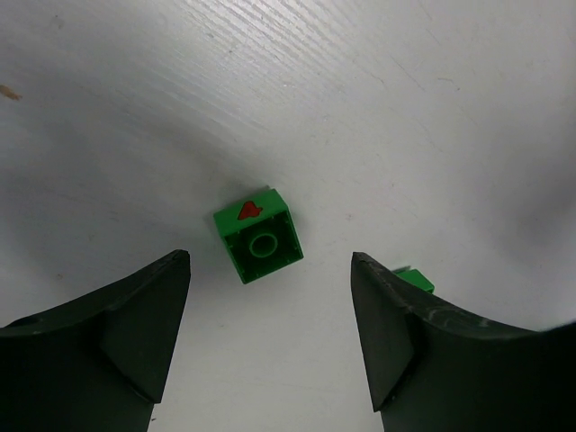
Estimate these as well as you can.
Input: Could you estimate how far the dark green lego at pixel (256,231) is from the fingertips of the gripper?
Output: Approximately 14 mm.
